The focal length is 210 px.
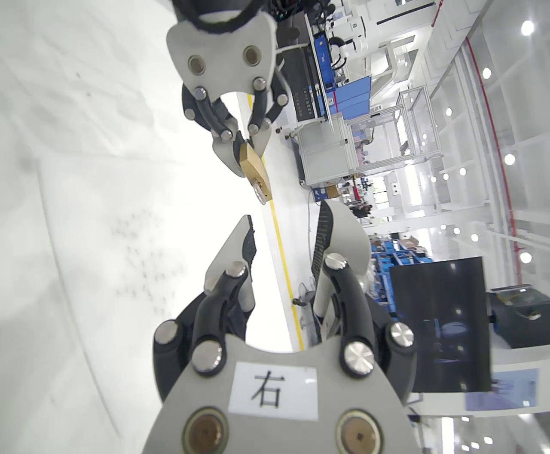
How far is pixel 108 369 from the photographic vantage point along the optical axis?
19.1 cm

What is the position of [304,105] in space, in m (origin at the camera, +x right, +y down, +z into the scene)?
(0.326, -1.456, 2.612)

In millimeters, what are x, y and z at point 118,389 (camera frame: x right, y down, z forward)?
(-173, 184, 193)

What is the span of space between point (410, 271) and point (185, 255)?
226.9 cm

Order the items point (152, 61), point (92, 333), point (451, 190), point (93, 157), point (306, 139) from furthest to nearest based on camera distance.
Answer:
1. point (451, 190)
2. point (306, 139)
3. point (152, 61)
4. point (93, 157)
5. point (92, 333)

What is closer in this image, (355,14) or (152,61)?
(152,61)

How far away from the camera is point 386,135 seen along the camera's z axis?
3040 millimetres

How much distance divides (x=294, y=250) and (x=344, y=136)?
172.1 centimetres

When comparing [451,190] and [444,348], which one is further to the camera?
[451,190]

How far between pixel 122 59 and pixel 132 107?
7.1 cm

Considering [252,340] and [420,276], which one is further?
[420,276]

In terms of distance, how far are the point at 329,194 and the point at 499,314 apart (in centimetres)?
286.6

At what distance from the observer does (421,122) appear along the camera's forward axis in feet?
9.418

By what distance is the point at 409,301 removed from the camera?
1.991m

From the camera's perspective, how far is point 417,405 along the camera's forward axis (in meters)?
2.384

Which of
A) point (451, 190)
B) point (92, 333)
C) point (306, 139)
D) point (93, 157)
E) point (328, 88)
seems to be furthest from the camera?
point (451, 190)

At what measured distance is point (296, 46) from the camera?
2.640 metres

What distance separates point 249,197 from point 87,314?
1.183ft

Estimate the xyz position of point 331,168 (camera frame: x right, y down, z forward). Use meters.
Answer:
(0.765, -0.720, 2.954)

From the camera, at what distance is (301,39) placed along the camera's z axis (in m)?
2.899

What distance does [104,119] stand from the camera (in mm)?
229

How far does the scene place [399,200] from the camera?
5.814 metres

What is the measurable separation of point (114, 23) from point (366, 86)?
686.0cm
